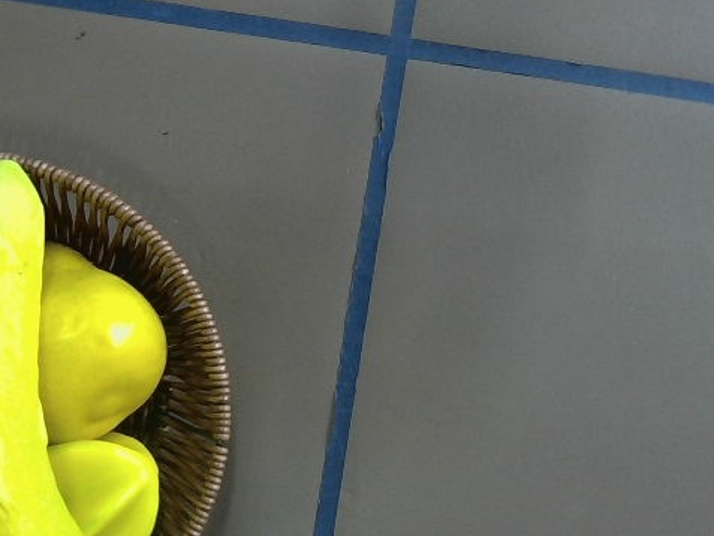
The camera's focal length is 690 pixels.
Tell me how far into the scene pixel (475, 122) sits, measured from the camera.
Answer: 14.0 inches
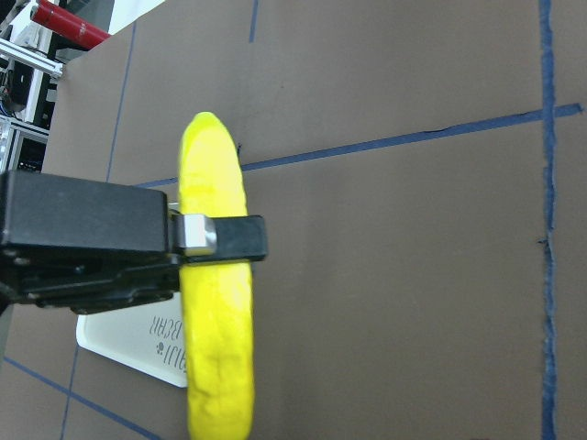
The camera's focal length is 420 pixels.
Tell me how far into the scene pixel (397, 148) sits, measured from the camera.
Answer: 17.4 inches
